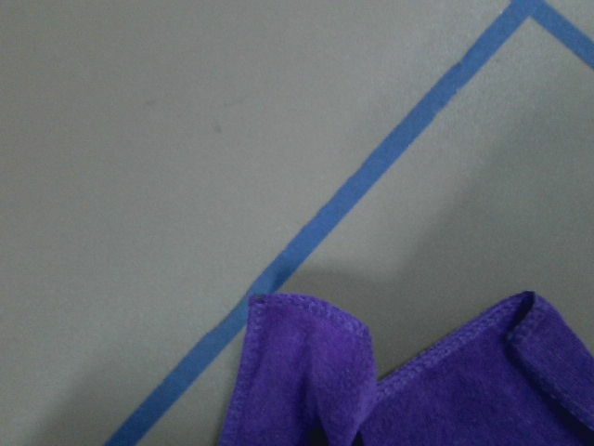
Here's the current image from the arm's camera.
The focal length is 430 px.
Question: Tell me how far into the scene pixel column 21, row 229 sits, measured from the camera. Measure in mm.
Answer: 188 mm.

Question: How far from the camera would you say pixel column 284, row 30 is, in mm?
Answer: 195 mm.

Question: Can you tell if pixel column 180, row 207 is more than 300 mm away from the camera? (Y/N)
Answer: N.

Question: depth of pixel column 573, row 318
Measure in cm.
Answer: 18.4 cm.

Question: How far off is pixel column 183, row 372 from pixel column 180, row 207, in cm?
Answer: 7.1 cm.

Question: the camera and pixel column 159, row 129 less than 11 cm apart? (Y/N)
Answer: N.

